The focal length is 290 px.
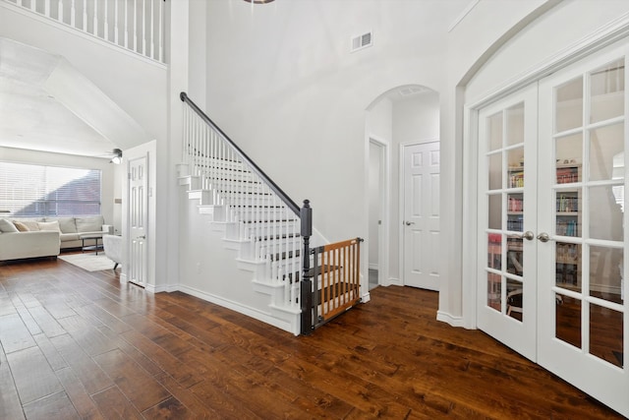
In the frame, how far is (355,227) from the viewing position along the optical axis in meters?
3.61

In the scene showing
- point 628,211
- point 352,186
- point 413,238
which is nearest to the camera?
point 628,211

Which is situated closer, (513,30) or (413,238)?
(513,30)

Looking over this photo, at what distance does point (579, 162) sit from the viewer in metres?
1.89

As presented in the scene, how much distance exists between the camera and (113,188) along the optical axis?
9.61 m

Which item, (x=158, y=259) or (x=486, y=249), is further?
(x=158, y=259)

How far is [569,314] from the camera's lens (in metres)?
1.93

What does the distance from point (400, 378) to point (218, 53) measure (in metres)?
5.79

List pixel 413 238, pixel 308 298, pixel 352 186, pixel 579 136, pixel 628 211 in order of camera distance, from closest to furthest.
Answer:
pixel 628 211, pixel 579 136, pixel 308 298, pixel 352 186, pixel 413 238

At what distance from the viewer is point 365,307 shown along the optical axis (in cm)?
342

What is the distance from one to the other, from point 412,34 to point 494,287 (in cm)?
275

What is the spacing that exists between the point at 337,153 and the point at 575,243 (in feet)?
8.35

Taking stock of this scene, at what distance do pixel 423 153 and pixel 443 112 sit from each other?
1330 millimetres

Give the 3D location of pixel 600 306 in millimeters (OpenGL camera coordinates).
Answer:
(1755, -590, -1750)

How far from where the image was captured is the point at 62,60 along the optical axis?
126 inches

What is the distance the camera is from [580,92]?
189cm

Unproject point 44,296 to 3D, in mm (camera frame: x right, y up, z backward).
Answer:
(-3592, -1152, -3803)

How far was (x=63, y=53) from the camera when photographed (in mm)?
3139

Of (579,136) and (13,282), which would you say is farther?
(13,282)

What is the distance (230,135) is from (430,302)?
4.20 meters

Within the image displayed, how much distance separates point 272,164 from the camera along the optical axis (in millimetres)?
4484

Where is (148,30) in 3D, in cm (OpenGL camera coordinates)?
(-244, 264, -421)

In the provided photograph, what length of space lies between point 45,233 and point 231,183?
5.60 m
